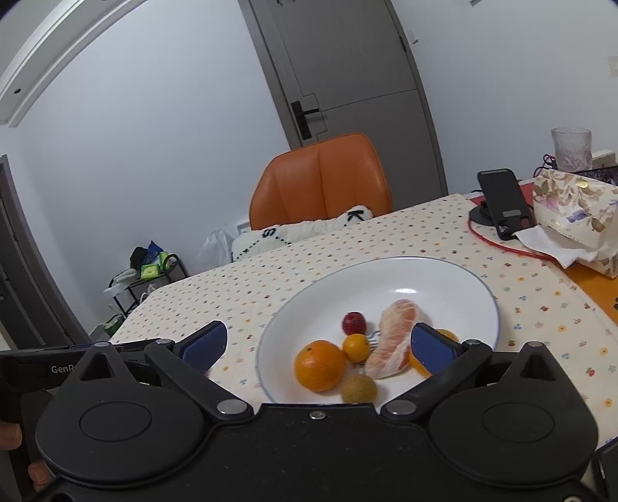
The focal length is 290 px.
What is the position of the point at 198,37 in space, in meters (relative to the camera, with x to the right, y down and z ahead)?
(-0.748, -1.368, 1.309)

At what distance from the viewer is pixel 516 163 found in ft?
2.896

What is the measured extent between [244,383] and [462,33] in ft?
4.453

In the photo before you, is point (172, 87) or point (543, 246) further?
point (172, 87)

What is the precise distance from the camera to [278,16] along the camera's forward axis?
4.175 ft

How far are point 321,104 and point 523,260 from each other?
1.541m

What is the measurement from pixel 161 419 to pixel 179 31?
6.893 feet

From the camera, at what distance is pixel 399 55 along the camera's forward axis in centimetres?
138.0

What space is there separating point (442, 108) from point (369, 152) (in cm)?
98.3

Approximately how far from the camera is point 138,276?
1.773 meters

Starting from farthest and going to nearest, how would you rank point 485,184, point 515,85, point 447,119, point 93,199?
1. point 93,199
2. point 447,119
3. point 515,85
4. point 485,184

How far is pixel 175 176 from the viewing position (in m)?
1.680

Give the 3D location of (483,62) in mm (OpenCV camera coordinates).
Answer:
(646, -753, 801)

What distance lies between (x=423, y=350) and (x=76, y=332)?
305.4cm

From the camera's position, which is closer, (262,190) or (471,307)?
(471,307)

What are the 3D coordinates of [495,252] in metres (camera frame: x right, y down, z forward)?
(0.223, -0.003, 0.312)

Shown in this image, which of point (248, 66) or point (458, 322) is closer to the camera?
point (458, 322)

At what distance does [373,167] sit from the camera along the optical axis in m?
0.705

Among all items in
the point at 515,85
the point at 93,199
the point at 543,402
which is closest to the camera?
the point at 543,402

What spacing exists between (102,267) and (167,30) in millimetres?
1900

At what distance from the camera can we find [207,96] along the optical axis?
148.6 cm

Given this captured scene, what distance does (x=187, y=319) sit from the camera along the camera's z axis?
421 mm

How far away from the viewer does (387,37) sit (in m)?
1.331
